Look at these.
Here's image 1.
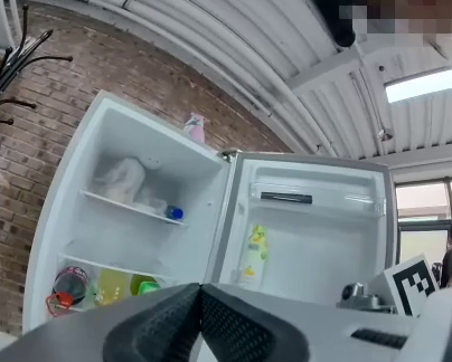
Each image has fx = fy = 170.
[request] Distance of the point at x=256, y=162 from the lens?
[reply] 53.0 cm
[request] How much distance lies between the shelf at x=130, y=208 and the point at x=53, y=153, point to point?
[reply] 60.1 cm
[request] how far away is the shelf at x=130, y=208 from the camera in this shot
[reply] 55.6 cm
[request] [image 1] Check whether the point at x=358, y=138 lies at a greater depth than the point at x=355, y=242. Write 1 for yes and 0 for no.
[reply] 1
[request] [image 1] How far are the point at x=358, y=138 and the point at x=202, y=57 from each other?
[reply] 233.8 cm
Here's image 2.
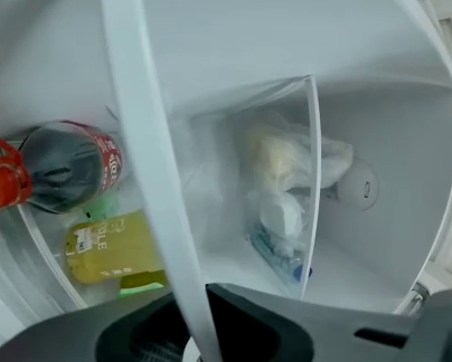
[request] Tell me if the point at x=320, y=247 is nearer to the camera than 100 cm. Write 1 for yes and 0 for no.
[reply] 1
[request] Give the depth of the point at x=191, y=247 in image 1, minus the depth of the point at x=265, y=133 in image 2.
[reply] 18.1 cm
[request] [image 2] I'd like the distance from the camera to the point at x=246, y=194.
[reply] 49.1 cm
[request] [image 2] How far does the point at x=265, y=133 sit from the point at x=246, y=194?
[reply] 18.4 cm
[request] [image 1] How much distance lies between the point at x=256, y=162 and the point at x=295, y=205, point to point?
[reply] 18.1 cm
